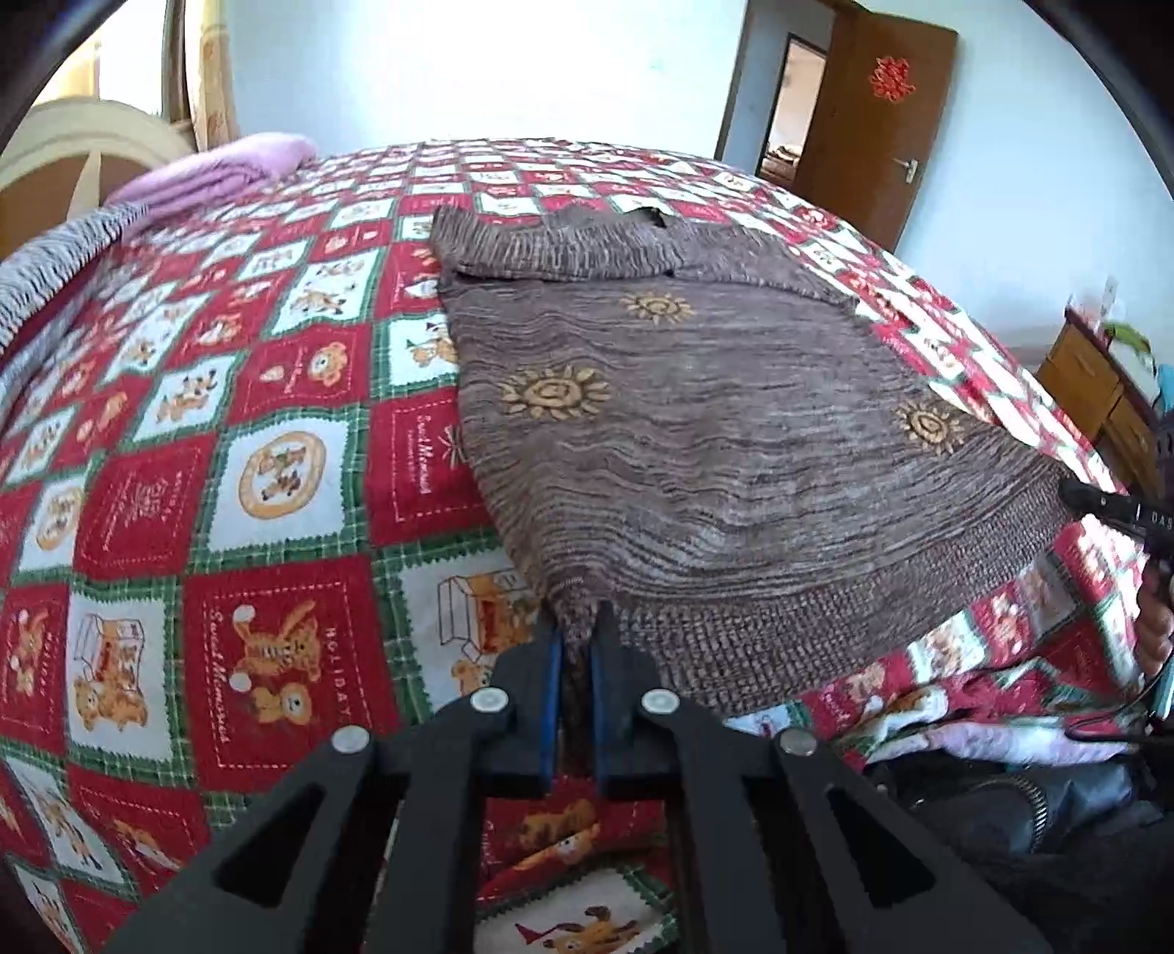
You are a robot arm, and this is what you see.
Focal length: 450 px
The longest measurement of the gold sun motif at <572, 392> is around 0.06 m.
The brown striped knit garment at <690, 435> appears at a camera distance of 0.22 m.
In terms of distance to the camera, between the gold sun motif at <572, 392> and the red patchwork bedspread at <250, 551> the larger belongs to the gold sun motif.
